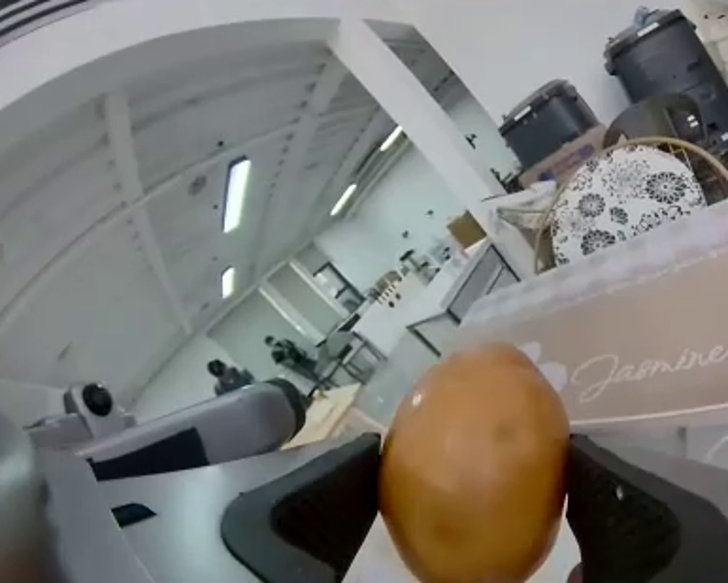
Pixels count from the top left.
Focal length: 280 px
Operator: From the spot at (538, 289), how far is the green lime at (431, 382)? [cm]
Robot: No green lime visible
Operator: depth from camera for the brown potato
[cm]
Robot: Approximately 5.8 centimetres
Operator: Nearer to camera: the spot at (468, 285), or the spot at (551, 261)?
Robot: The spot at (551, 261)
